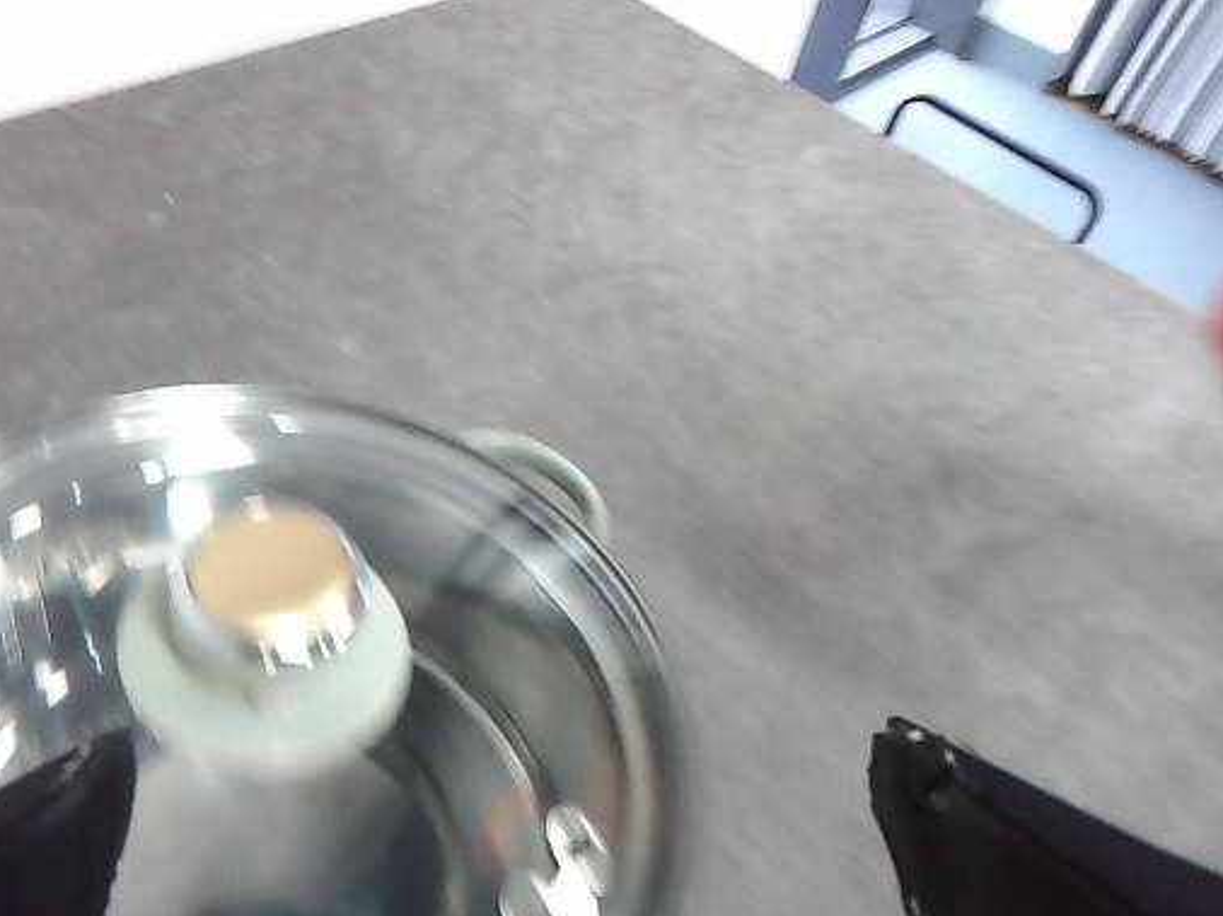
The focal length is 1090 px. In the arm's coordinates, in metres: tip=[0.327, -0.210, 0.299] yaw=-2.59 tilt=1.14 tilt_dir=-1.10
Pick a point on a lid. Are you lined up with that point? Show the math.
Lid: pixel (380, 670)
Going straight down, the gripper lands: below the picture
Error right in the picture ≈ -0.016 m
Error up in the picture ≈ 0.097 m
Picture right, in the arm's axes = (cos(yaw), sin(yaw)) = (cos(-2.59), sin(-2.59)) = (-0.852, -0.524)
Picture up, in the arm's axes = (-sin(yaw), cos(yaw)) = (0.524, -0.852)
Move = error right · picture right + error up · picture up = -0.016 · (-0.852, -0.524) + 0.097 · (0.524, -0.852) = (0.064, -0.074) m
Target = tip + move = (0.327, -0.210) + (0.064, -0.074) = (0.391, -0.284) m
Length of the move = √(0.064² + (-0.074)²) = 0.098 m
Lined up (within 0.02 m)? 0.098 ≥ 0.02, so no
